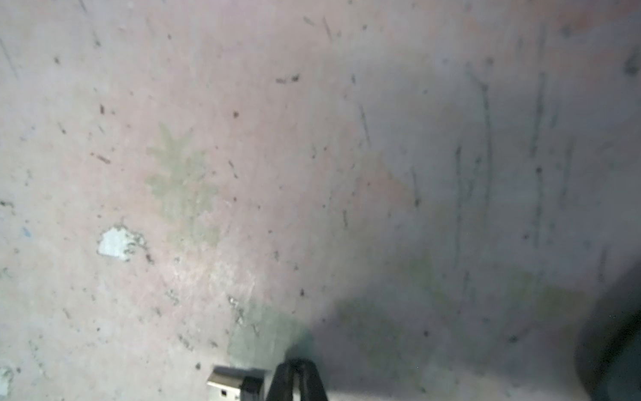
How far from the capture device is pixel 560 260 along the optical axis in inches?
3.15

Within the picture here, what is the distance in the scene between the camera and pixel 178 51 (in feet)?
0.234

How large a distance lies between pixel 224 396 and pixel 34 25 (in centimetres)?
11.9

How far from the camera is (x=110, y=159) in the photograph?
0.079 m

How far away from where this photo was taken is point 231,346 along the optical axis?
9.2 cm

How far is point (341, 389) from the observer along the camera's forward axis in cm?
9.3

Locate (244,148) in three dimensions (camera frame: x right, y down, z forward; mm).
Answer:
(-21, -13, 77)

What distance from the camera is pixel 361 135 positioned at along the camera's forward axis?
75mm

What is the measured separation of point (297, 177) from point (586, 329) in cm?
8.5

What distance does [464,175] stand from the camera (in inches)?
2.99

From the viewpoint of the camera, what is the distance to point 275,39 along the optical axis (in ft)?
0.230

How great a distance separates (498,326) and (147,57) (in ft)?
0.381

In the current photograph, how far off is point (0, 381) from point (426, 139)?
18.2 centimetres

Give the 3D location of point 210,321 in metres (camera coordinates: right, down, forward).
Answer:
(-0.036, 0.037, 0.090)

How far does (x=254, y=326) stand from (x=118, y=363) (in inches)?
2.24

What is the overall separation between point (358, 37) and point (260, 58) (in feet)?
0.078

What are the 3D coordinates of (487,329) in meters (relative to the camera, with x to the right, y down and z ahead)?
(0.046, 0.034, 0.086)

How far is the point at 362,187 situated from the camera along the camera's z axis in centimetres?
7.8
